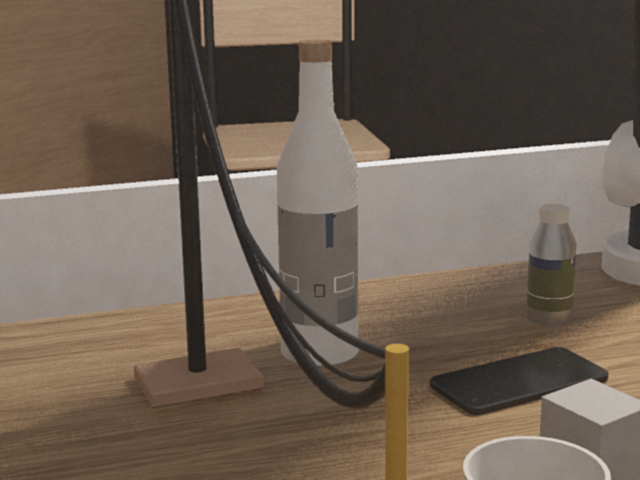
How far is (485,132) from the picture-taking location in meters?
3.630

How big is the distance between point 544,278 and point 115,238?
488mm

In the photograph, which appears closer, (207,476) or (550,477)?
(550,477)

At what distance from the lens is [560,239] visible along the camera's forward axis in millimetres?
1133

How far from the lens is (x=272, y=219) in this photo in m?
1.344

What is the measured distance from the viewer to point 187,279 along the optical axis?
99.4cm

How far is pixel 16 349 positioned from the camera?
1116 millimetres

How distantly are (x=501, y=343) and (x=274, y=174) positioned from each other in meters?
0.366

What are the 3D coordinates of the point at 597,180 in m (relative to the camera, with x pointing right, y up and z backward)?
(0.362, 0.078, -1.468)

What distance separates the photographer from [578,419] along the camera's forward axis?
80.6cm

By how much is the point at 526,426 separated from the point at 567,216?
0.903 feet

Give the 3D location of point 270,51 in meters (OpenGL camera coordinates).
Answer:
(-0.177, 0.675, -4.027)

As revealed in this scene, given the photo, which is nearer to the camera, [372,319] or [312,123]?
[312,123]

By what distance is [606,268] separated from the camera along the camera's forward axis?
129.6 cm

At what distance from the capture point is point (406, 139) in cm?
380.3

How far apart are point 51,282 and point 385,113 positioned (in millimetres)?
2638

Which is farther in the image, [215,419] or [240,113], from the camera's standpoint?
[240,113]
